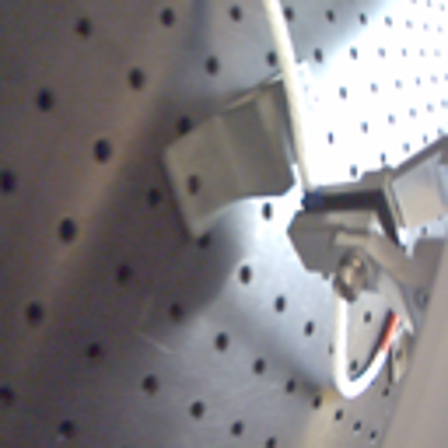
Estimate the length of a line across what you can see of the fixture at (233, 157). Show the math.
Real size ≈ 4.5 cm
Edge pixels: (174, 187), (286, 131)
Apparent size = sqrt((286 - 174)^2 + (187 - 131)^2) = 125 px
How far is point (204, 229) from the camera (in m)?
0.146
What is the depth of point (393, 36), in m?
0.232
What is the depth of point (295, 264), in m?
0.179
